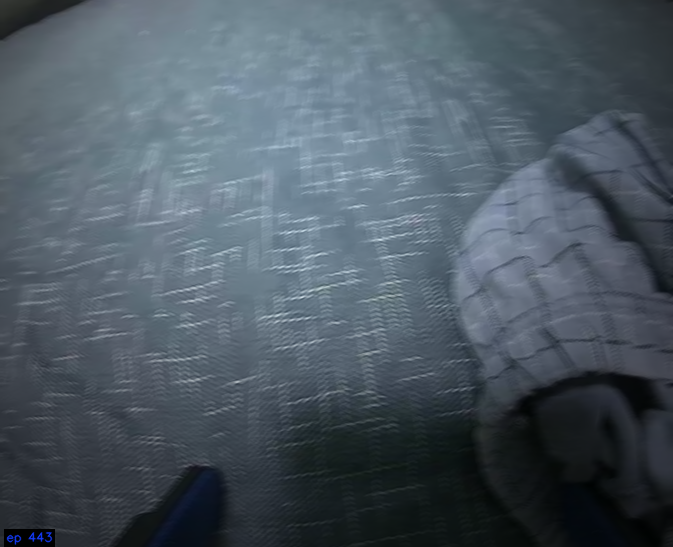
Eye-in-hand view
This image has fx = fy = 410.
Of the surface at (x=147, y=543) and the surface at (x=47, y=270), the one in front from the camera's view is the surface at (x=147, y=543).
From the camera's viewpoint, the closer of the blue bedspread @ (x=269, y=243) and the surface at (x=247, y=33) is the blue bedspread @ (x=269, y=243).
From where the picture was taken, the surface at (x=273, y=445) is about 4.1 inches away.
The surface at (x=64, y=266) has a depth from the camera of 5.7 inches.
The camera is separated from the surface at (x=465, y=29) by 9.9 inches.
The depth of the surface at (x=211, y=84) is 8.2 inches.
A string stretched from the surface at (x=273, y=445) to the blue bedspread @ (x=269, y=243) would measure 2.7 inches.
